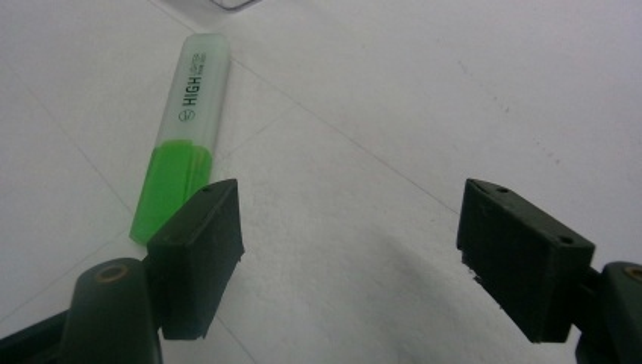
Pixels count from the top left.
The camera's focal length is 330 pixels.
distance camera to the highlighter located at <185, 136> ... 14.0 cm
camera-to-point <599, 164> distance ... 15.3 cm
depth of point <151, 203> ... 12.4 cm
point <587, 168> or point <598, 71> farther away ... Point <598, 71>
